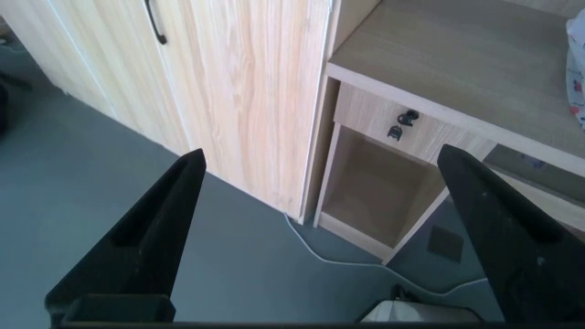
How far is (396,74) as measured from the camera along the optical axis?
516 mm

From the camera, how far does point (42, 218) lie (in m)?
1.007

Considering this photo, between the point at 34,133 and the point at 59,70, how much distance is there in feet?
1.127

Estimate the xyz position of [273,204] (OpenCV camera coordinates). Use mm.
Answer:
(-54, 114, 970)

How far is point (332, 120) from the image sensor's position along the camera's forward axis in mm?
669

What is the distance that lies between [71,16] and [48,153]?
62.0cm

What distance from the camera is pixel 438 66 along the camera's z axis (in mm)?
539

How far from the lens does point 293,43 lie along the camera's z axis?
51.9 cm

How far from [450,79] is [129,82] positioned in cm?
83.2

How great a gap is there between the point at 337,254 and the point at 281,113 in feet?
1.794

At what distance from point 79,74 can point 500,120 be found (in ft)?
3.912

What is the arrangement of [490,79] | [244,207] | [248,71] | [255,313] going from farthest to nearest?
[244,207] > [255,313] > [248,71] > [490,79]

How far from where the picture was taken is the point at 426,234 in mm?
1037

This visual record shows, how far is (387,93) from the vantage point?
19.96 inches

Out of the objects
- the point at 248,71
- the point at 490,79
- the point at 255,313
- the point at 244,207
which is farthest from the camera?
the point at 244,207

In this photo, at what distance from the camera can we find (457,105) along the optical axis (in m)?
0.479

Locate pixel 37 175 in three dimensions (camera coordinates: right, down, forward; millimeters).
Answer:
(-929, 26, 1110)

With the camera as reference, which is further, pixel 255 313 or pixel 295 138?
pixel 255 313

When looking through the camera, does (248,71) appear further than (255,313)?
No

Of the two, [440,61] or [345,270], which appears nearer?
[440,61]

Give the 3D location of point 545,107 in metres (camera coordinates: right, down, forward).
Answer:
(0.416, -0.100, 0.489)

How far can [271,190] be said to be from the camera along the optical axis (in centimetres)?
91.2

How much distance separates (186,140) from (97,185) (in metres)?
0.436
